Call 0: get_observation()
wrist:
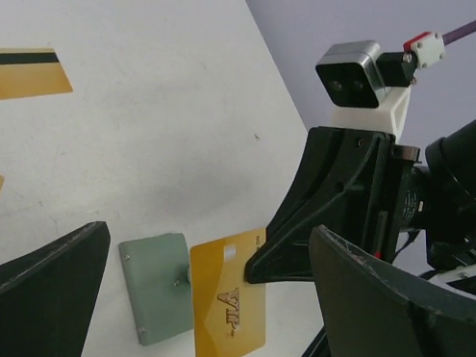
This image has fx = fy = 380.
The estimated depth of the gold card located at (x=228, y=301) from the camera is 224 millimeters.
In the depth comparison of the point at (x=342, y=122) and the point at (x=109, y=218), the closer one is the point at (x=342, y=122).
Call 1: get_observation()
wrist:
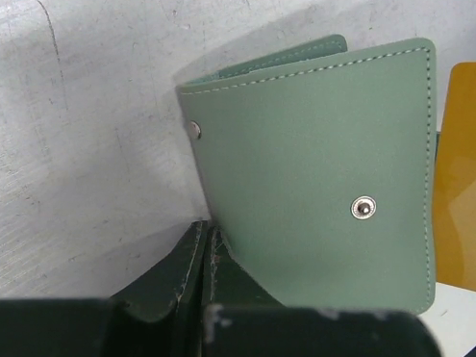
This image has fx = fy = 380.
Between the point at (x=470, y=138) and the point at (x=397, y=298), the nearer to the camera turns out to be the point at (x=470, y=138).
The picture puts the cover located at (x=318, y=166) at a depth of 126 millimeters.
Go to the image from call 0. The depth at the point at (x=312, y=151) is 271 millimeters.
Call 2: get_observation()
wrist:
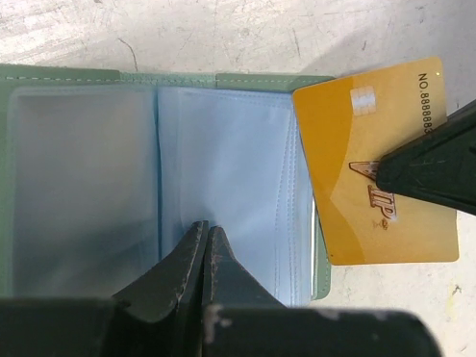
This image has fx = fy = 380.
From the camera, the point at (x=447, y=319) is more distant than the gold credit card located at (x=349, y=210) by 78 millimeters.
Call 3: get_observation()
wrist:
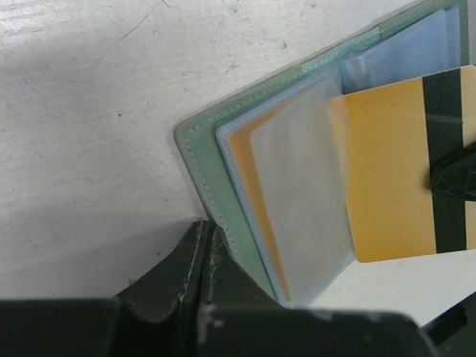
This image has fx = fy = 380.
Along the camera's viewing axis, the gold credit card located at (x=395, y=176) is 168 millimeters out.
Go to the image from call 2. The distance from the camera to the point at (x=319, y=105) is 153 millimeters.
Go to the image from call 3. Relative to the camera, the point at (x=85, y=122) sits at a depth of 120 millimeters.
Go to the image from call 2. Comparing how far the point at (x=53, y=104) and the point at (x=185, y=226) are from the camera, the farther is the point at (x=185, y=226).
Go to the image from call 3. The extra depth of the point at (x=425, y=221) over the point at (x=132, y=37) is 50 millimeters.
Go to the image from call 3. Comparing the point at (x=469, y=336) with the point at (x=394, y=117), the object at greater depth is the point at (x=469, y=336).
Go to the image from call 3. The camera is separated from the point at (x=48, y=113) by 114 millimeters.
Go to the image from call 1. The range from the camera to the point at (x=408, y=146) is 126 millimeters.
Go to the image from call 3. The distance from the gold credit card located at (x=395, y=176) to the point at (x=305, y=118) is 48 millimeters.
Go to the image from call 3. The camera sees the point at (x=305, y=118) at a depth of 158 millimeters.
